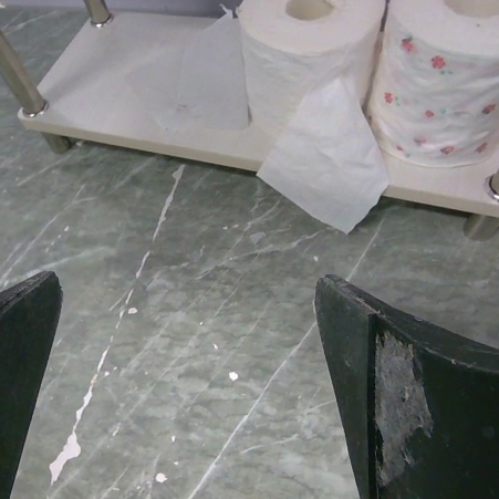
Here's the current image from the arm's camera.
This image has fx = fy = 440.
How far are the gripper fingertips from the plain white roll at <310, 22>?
26.0cm
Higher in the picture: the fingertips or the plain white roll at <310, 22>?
the plain white roll at <310, 22>
